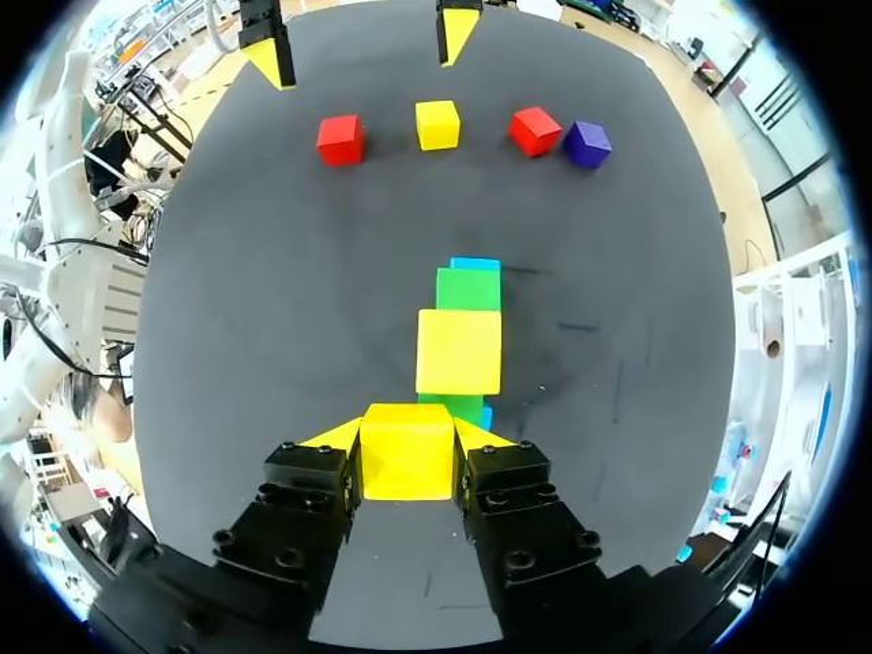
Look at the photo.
Quick check: width of the yellow cube at (458, 341) (centimeters)? Number only. 3.0
Between the purple cube at (586, 143) and the yellow cube at (458, 341), what's the distance (centimeters)? Number only. 21.0
how far apart the red cube at (534, 130) and the green cube at (465, 289)
(Unit: centimeters) Number only. 15.8
